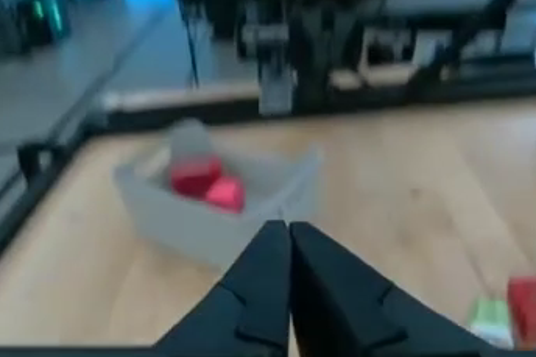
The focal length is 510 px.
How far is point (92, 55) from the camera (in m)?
4.461
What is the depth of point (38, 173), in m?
0.699
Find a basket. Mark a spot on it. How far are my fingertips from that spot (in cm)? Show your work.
Where the fingertips would meet: pixel (284, 238), depth ≈ 11.0 cm
Basket: pixel (179, 222), depth ≈ 48.6 cm
Forward = object depth - fingertip depth = 48.6 - 11.0 = 37.6 cm
Right of the fingertips ≈ -6.6 cm
Down from the fingertips ≈ 5.0 cm
Straight-line distance = √(forward² + right² + down²) = √(37.6² + (-6.6)² + 5.0²) = 38.5 cm
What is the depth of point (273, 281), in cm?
7.6
